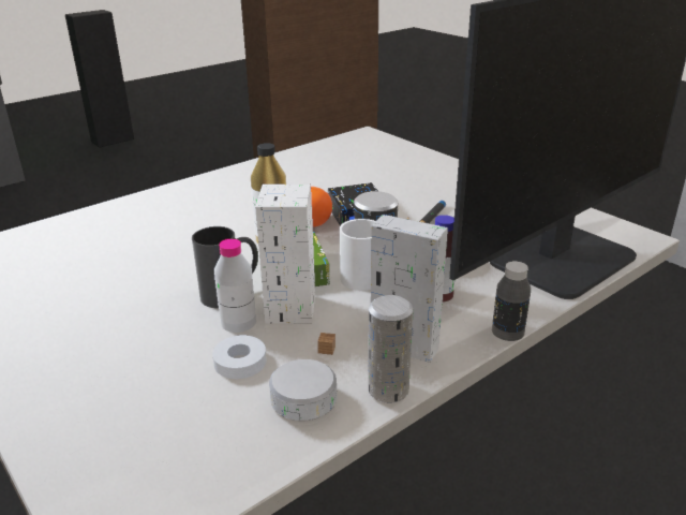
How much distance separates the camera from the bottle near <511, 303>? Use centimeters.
92.3 centimeters
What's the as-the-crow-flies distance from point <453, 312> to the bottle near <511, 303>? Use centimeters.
11.7 centimeters
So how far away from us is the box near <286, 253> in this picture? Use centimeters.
93.8 centimeters
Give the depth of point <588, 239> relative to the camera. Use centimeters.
119.5 centimeters
